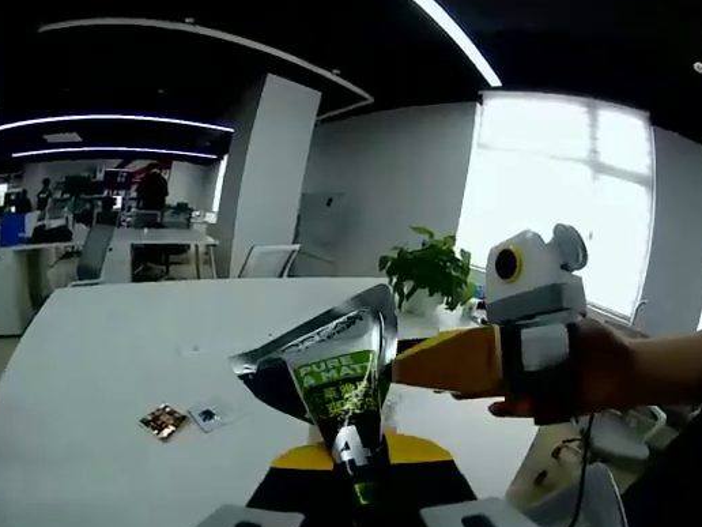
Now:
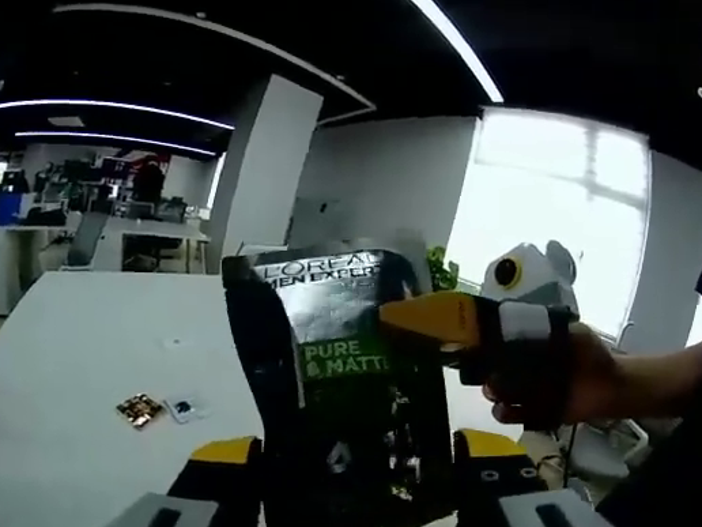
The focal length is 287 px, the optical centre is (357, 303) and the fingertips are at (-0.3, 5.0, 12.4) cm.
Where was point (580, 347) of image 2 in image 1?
[591, 343]
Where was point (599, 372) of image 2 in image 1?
[613, 364]
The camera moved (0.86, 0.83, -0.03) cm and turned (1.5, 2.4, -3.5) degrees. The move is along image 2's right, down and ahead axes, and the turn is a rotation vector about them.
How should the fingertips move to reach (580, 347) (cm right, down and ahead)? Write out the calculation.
Match in image 1: (591, 343)
Lens distortion: too large to triangulate
Estimated depth ≈ 14.8 cm
Right of the camera ≈ 14.9 cm
Down from the camera ≈ 3.0 cm
Offset = (right, down, depth) - fingertips = (14.9, 3.0, 14.8) - (-0.3, 5.0, 12.4) = (15.2, -2.0, 2.4) cm
Between the fingers? no
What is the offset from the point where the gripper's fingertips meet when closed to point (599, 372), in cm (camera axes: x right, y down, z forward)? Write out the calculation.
Match in image 1: (613, 364)
Lens distortion: too large to triangulate
Estimated depth ≈ 14.2 cm
Right of the camera ≈ 16.8 cm
Down from the camera ≈ 4.8 cm
Offset = (right, down, depth) - fingertips = (16.8, 4.8, 14.2) - (-0.3, 5.0, 12.4) = (17.1, -0.2, 1.8) cm
Between the fingers? no
